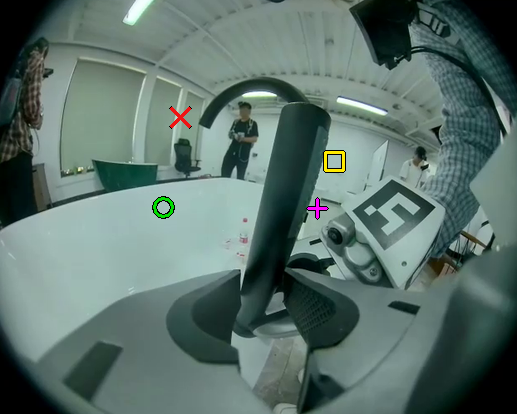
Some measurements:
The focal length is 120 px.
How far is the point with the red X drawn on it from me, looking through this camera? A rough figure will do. About 2.6 m
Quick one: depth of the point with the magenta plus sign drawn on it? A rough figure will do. About 3.3 m
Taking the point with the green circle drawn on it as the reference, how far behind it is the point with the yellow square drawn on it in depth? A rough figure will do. About 2.9 m
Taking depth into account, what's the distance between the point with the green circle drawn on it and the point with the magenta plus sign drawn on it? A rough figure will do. About 3.4 m
